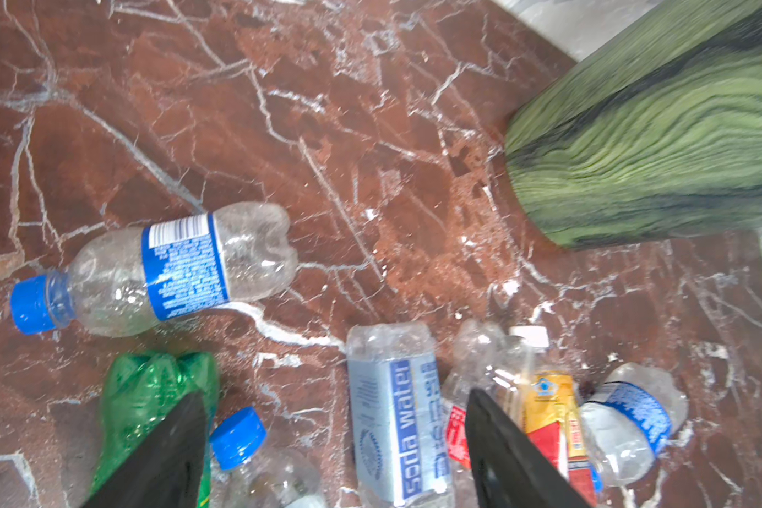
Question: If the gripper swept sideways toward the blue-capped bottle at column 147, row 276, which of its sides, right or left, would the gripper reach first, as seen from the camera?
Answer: right

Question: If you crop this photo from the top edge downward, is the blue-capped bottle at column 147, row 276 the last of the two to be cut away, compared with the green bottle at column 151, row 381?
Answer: no

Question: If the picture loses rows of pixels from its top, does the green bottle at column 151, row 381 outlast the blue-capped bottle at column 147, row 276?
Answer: yes

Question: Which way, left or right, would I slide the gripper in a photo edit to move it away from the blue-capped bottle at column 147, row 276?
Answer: right

